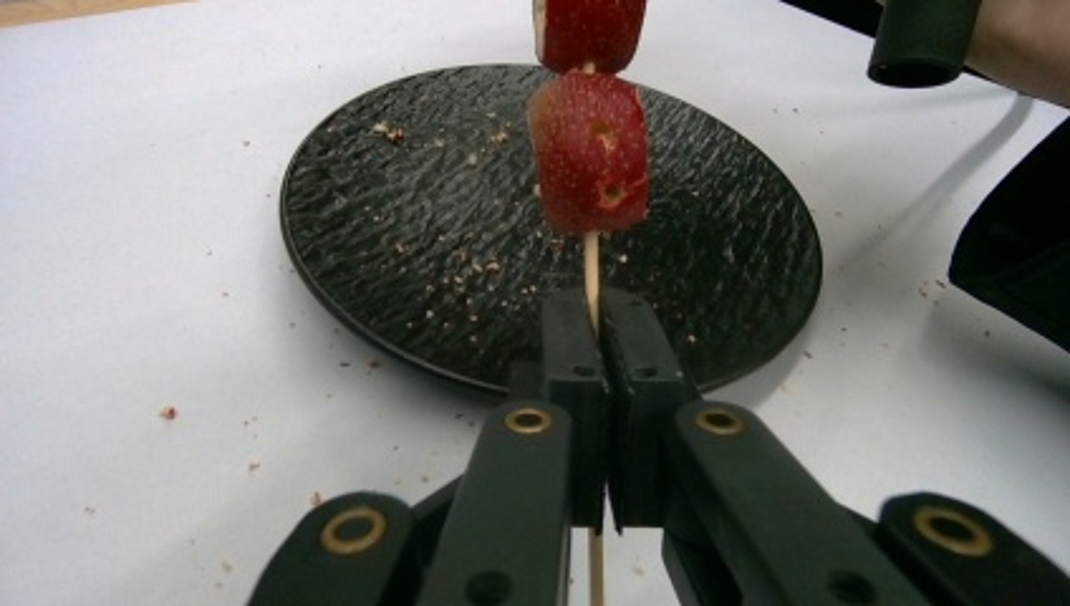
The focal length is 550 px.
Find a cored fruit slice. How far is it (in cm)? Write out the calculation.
Location: (584, 107)
Edge pixels: (579, 74), (602, 231)
Apparent size = √((602 − 579)² + (231 − 74)²) = 159 px
Physical size ≈ 2.7 cm
Depth = focal length × physical size ÷ apparent size = 550 × 2.7 ÷ 159 = 9.3 cm
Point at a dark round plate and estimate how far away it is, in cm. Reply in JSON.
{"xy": [430, 256], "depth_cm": 19.9}
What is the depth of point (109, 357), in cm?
16.9
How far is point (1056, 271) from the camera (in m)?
0.164
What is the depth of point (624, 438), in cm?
7.9
